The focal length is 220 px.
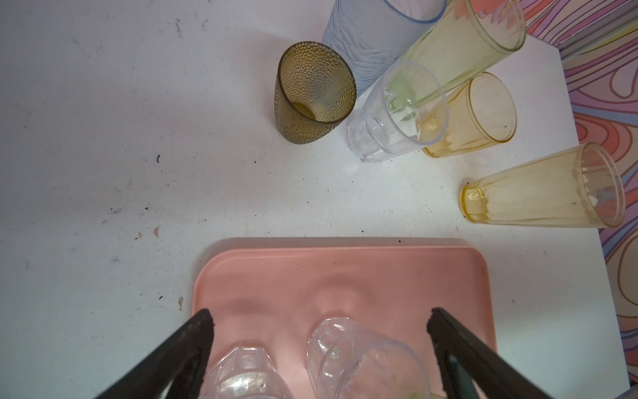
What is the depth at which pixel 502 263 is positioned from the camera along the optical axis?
35.9cm

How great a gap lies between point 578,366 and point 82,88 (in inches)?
30.48

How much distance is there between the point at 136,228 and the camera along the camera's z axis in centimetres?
19.8

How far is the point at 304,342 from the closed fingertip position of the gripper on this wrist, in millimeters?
165

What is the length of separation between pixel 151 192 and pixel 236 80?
0.461ft

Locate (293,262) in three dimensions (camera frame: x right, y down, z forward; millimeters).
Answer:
(-29, 66, 239)

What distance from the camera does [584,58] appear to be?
0.558 metres

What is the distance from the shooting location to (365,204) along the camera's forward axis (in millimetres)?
286

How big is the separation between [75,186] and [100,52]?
120 mm

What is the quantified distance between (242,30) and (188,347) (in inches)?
11.78

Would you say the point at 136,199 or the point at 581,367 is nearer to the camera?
the point at 136,199

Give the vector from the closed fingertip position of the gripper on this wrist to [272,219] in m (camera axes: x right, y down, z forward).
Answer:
(-0.052, -0.027, 0.147)

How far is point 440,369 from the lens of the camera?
0.085 m

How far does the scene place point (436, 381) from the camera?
0.915ft

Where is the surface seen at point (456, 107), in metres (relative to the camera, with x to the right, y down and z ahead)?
(0.160, -0.097, 0.263)

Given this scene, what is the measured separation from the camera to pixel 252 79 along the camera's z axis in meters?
0.258

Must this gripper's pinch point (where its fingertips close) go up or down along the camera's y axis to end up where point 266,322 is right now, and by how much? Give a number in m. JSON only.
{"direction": "down", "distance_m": 0.066}

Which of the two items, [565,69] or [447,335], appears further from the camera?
[565,69]

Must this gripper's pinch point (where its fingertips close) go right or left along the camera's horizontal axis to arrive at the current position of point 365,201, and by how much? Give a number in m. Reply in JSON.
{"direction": "right", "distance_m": 0.058}

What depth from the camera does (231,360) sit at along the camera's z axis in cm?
20.3

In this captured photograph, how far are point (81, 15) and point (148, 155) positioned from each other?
0.136 m

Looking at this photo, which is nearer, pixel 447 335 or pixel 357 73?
pixel 447 335

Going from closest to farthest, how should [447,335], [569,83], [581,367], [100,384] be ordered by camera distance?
1. [447,335]
2. [100,384]
3. [581,367]
4. [569,83]

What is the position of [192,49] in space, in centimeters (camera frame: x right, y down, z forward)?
(-13.7, -14.7, 24.0)

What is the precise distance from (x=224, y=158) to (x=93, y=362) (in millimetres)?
186

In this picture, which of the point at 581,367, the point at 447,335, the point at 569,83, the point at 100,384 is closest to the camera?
the point at 447,335

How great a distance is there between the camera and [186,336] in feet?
0.266
